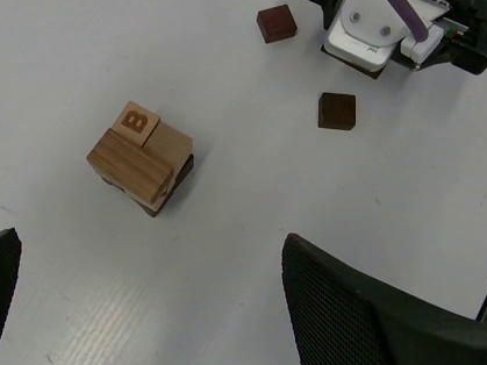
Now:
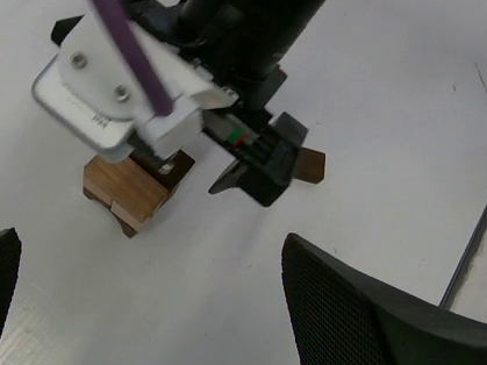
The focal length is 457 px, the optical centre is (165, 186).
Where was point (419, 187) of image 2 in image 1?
[475, 114]
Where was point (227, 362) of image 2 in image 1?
[265, 330]
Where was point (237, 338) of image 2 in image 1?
[274, 305]
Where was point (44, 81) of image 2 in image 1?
moved
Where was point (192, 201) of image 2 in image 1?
[213, 170]
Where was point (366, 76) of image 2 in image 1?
out of view
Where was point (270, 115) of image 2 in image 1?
moved
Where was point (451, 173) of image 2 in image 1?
out of view
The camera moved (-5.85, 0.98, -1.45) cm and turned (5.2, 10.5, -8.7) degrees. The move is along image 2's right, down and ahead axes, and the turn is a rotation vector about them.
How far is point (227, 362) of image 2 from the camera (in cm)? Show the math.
In image 1: (265, 330)
Lens distortion: small
Corrected for the turn = (265, 330) rotated by (-5.2, -10.5, 8.7) degrees = (156, 381)
Shift in x = 156 − 227 = -71 px
Pixels from centre = 156 − 165 = -9 px
Depth = (focal length × move right − pixels from centre × move ahead) ÷ shift = (457 × (-5.85) − (-9) × (-1.45)) ÷ (-71) = (-2673.45 − 13.05) ÷ (-71) = -2686.5 ÷ (-71) = 37.8 cm
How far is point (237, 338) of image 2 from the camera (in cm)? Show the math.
In image 1: (274, 305)
Lens distortion: small
Corrected for the turn = (274, 305) rotated by (-5.2, -10.5, 8.7) degrees = (168, 356)
Shift in x = 168 − 237 = -69 px
Pixels from centre = 168 − 165 = 3 px
Depth = (focal length × move right − pixels from centre × move ahead) ÷ shift = (457 × (-5.85) − 3 × (-1.45)) ÷ (-69) = (-2673.45 − (-4.35)) ÷ (-69) = -2669.1 ÷ (-69) = 38.7 cm
